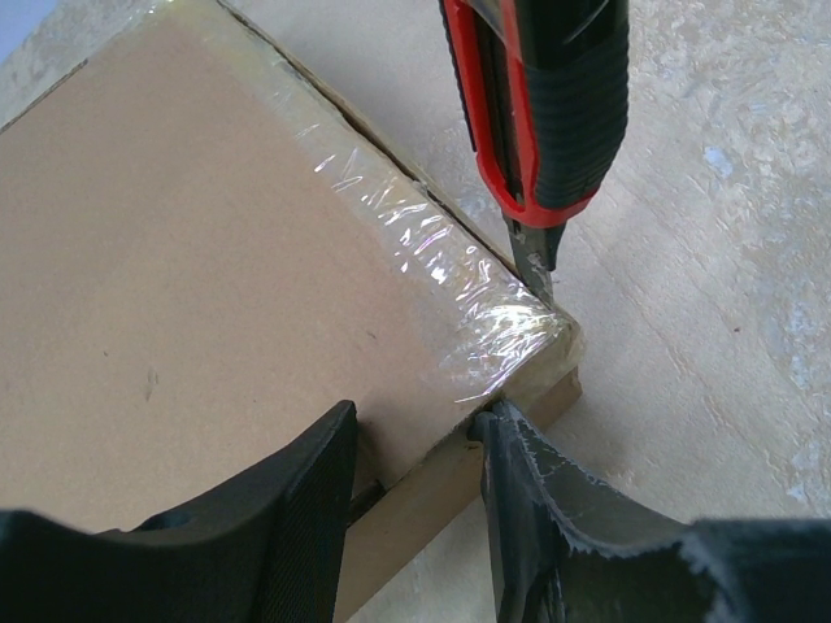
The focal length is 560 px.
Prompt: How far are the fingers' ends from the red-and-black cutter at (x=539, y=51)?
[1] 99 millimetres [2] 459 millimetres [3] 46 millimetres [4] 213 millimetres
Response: 1

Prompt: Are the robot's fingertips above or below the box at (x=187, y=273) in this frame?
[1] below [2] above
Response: 1

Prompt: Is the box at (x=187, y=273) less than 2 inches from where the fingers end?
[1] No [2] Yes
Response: 1

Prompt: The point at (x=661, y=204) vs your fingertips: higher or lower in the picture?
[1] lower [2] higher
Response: 2

